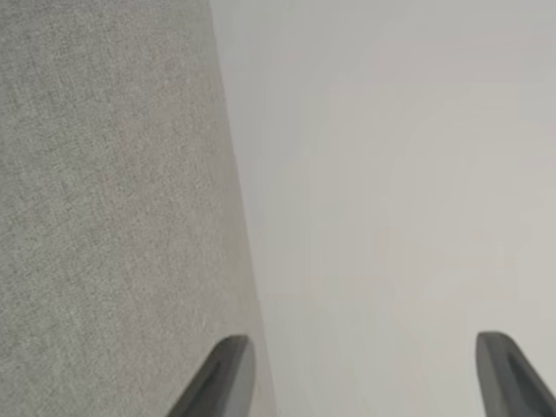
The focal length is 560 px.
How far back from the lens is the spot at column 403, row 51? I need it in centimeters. 53.4 cm
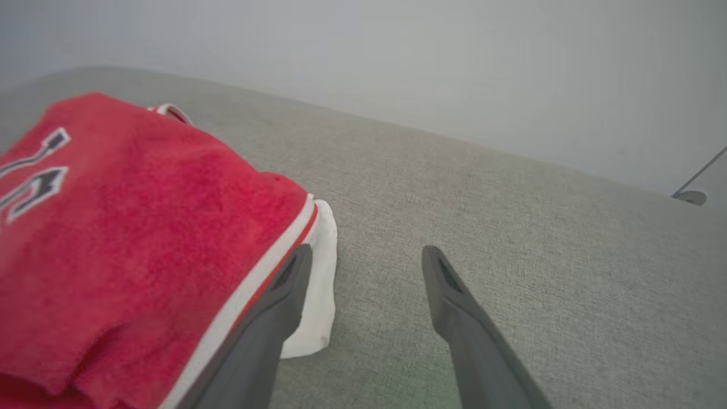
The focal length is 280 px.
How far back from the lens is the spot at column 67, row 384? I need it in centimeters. 8.4 cm
